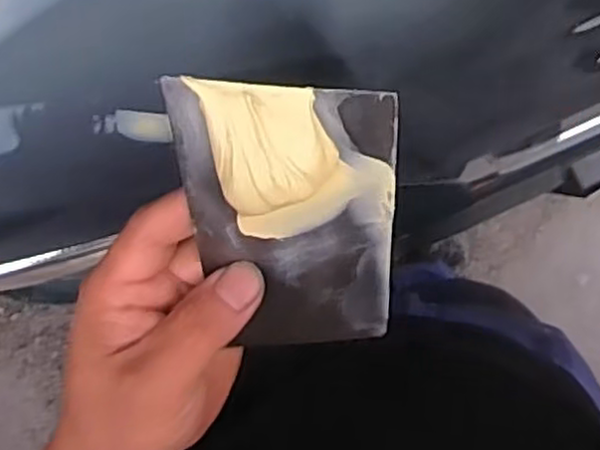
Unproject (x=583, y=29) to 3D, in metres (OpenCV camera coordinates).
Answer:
(0.128, -0.088, 0.323)

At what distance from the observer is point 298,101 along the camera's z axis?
0.755ft

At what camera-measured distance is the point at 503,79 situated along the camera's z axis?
33.9 centimetres

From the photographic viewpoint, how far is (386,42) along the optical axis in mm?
310

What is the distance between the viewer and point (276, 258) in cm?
28.1

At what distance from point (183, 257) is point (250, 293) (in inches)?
1.21

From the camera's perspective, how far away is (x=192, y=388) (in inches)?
10.88

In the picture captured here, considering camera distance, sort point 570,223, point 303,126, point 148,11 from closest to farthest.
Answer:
point 303,126
point 148,11
point 570,223

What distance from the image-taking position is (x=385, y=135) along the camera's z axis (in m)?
0.243

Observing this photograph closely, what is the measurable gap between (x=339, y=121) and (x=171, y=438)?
13.8cm

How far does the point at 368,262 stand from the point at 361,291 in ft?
0.057

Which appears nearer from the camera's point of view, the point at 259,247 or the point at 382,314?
the point at 259,247

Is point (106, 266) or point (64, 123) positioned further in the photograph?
point (64, 123)

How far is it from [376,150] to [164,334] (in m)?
0.102

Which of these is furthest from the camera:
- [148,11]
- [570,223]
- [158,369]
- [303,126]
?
[570,223]

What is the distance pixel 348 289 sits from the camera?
0.973 feet

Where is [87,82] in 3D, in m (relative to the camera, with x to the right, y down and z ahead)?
(-0.090, -0.061, 0.312)

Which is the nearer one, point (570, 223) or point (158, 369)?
point (158, 369)

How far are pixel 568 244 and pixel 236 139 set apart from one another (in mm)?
1250

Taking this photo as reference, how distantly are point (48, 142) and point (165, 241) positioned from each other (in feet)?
0.308

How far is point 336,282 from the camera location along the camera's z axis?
0.960 feet

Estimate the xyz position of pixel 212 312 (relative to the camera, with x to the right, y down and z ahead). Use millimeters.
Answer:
(-33, 33, 274)

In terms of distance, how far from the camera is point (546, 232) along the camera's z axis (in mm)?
1358
